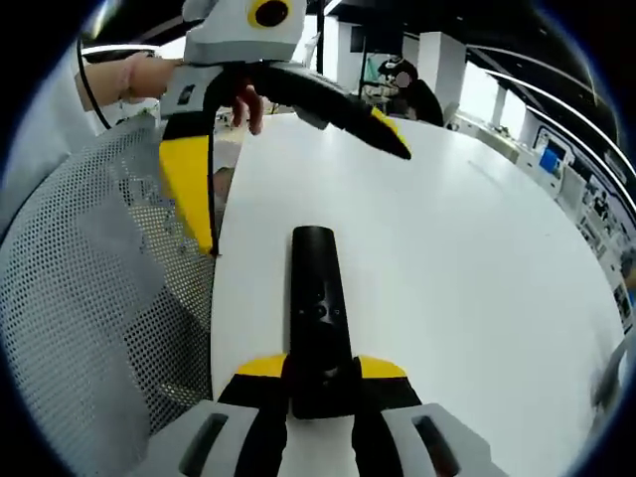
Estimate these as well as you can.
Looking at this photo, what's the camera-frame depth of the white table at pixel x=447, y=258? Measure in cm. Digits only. 18.6
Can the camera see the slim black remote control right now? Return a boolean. True
